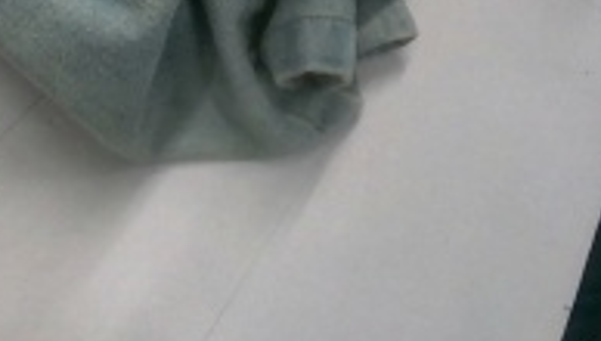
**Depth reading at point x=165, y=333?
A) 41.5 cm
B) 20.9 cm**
B)

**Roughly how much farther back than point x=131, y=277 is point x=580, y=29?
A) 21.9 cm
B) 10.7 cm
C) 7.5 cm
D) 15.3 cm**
B)

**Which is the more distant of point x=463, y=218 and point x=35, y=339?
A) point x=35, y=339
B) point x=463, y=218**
B)

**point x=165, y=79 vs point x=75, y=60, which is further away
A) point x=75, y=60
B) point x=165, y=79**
B)

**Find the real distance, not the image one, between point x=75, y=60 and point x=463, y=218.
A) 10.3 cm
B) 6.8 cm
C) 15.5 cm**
C)

